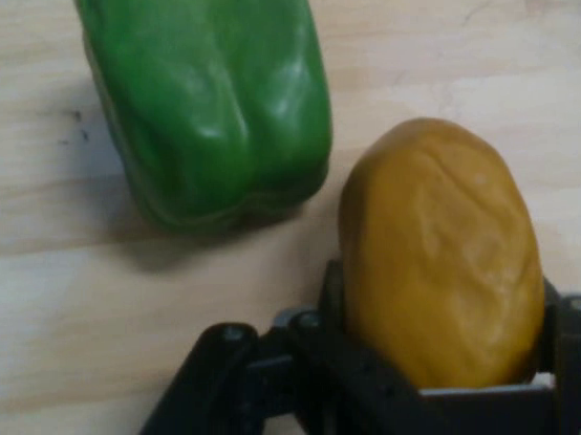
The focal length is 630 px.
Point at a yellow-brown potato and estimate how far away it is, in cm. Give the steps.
Position in the image: (446, 283)
Edge pixels: (343, 260), (536, 246)
Span in the image = sqrt((536 - 343)^2 + (260 - 246)^2) = 194 px
True span ≈ 4.5 cm
Depth = focal length * true span / span in the image = 630 * 4.5 / 194 = 14.6 cm
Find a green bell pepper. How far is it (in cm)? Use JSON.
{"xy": [200, 41], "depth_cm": 16.7}
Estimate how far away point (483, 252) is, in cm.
14.0
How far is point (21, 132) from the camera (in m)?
0.215
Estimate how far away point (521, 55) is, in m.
0.242
